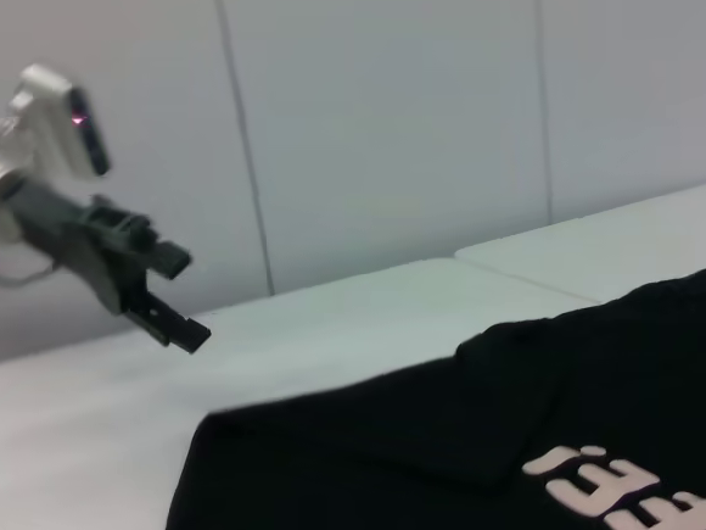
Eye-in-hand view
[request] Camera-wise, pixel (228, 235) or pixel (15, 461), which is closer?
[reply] pixel (15, 461)
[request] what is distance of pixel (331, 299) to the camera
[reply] 78.7 cm
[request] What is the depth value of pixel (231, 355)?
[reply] 66.6 cm
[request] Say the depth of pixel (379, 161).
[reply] 89.2 cm
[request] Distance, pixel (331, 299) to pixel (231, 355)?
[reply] 15.6 cm
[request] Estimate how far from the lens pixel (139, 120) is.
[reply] 78.9 cm
